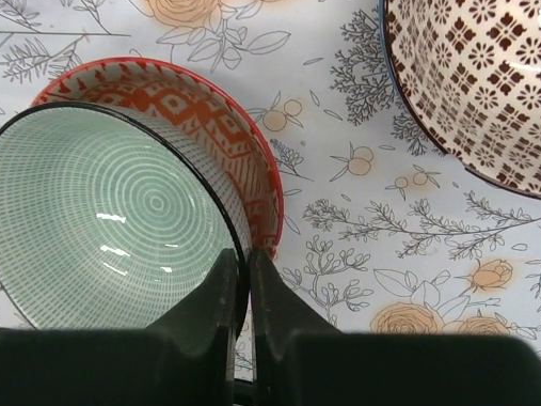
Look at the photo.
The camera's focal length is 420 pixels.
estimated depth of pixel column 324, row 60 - 19cm
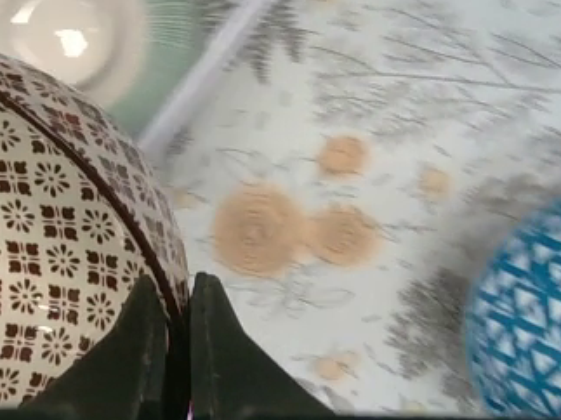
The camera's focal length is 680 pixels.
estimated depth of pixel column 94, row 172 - 11cm
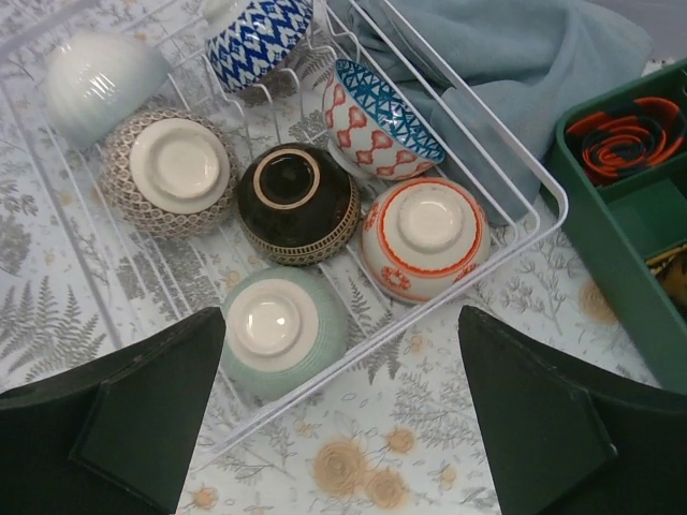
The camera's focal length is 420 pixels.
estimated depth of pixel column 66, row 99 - 34cm
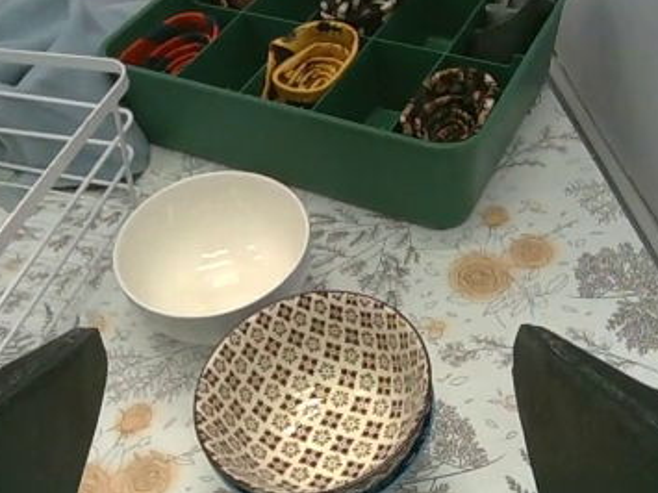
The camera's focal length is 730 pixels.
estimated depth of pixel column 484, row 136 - 44cm
